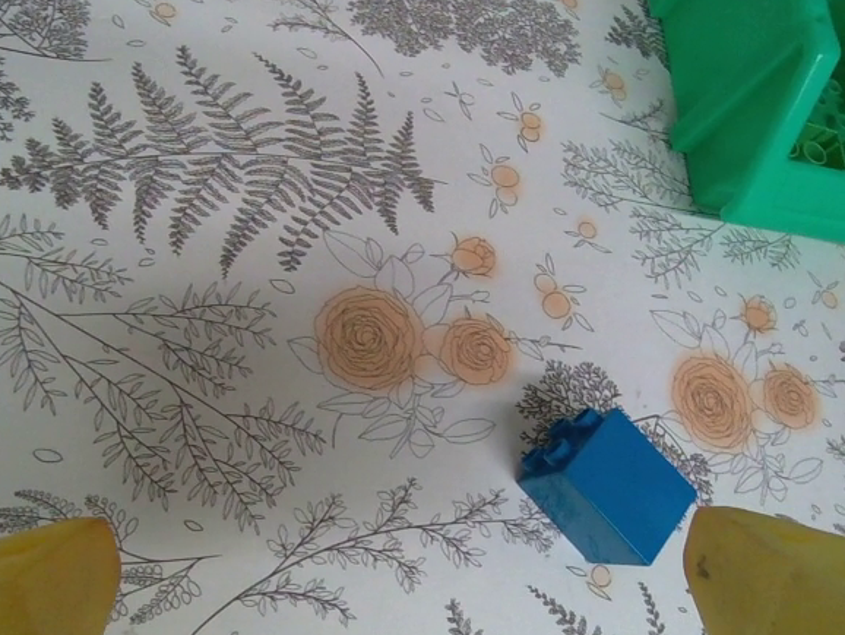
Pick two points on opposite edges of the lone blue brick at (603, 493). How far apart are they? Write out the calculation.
Real span ≈ 4.3 cm
Edges: (561, 533), (653, 447)
Apparent span = √((653 - 561)² + (533 - 447)²) = 126 px
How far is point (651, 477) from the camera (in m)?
0.18
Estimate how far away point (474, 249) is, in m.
0.23
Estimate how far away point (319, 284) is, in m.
0.21
